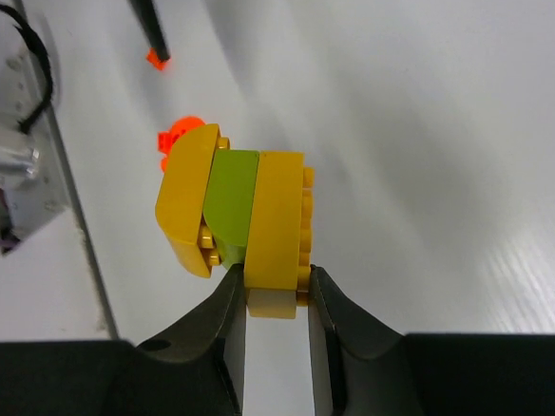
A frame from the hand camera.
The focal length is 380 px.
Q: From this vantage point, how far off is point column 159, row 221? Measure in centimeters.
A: Depth: 14.4 centimeters.
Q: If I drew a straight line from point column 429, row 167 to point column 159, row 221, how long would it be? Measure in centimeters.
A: Just about 16.8 centimeters.
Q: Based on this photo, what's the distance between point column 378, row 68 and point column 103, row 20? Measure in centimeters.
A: Approximately 29.1 centimeters.
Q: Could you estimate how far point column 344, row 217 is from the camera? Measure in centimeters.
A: That's 25.5 centimeters.
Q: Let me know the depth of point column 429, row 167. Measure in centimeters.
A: 23.2 centimeters from the camera.
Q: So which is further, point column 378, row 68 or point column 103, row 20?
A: Point column 103, row 20 is more distant.
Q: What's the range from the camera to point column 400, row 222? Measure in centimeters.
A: It's about 23.8 centimeters away.
